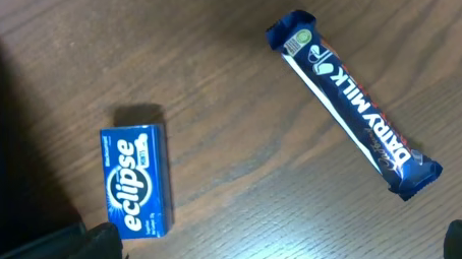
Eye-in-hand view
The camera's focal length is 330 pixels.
**If air were blown at the blue Eclipse gum box near (x=137, y=182) from the photo's middle outward, which way would the blue Eclipse gum box near (x=137, y=182) be pushed, left or right?**
left

**Dragging the Dairy Milk bar to the left in the image: toward the centre or away from the centre?**
toward the centre

**Which side of the blue Eclipse gum box near (x=137, y=182) would you tap to send it away from the middle of the picture, left or right?**
right

